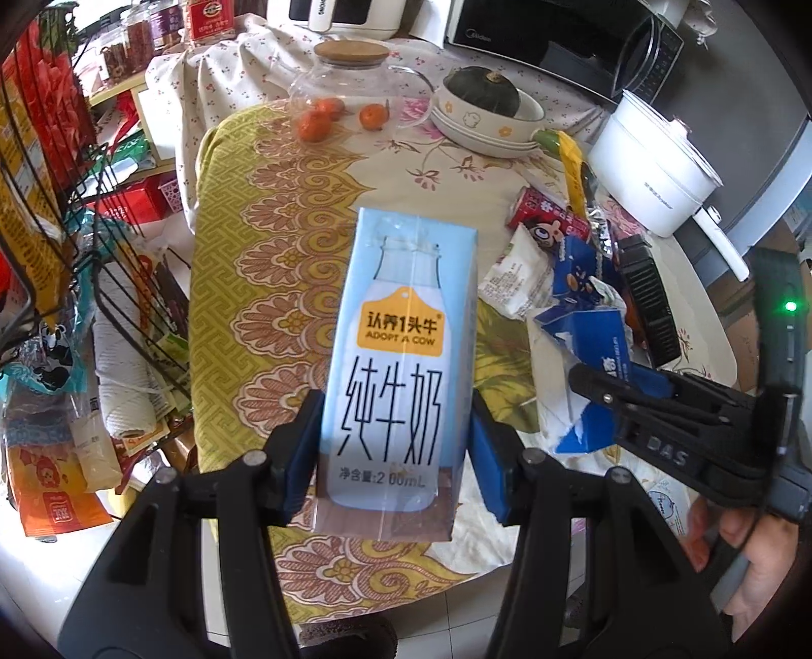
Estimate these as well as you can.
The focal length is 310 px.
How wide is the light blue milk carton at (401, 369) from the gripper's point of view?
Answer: 4.6 cm.
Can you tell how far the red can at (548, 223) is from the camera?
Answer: 27.1 cm.
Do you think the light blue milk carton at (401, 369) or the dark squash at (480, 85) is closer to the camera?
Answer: The light blue milk carton.
